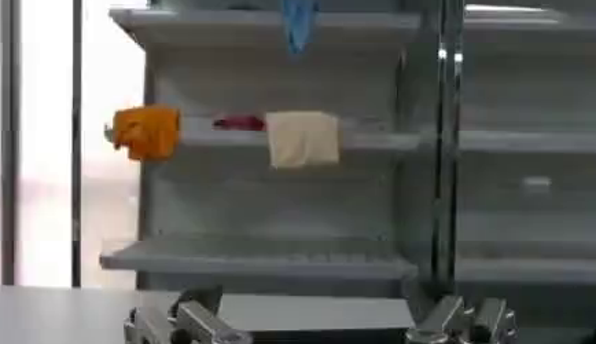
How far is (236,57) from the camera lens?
5.360ft

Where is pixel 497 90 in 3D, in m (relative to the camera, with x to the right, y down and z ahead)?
(0.693, -0.282, 1.575)

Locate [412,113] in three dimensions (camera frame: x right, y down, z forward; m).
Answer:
(0.352, -0.177, 1.397)

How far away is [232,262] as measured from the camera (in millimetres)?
1287

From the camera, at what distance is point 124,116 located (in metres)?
1.288

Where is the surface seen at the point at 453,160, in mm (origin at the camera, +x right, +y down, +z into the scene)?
(397, -29, 1153)

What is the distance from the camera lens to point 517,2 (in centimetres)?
146.9

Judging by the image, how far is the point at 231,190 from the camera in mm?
1644

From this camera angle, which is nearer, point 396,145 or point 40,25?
point 396,145

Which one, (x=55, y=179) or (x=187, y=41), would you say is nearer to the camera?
(x=187, y=41)

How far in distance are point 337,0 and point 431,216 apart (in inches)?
35.74

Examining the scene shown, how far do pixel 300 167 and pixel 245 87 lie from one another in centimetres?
53.8

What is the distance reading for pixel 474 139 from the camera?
1180 millimetres

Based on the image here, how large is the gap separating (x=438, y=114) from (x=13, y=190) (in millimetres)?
1780

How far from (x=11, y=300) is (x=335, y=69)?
1257 millimetres

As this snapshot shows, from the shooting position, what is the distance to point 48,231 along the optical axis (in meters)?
1.940

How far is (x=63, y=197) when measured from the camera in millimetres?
1930

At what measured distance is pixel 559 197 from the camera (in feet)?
5.181

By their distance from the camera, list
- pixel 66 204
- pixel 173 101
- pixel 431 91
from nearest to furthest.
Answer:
pixel 431 91
pixel 173 101
pixel 66 204

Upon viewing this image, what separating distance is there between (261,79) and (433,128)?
72.2 centimetres

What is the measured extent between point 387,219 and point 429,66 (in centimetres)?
59.4

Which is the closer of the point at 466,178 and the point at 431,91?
the point at 431,91

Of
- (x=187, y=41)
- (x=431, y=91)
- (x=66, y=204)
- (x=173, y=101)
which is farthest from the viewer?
(x=66, y=204)
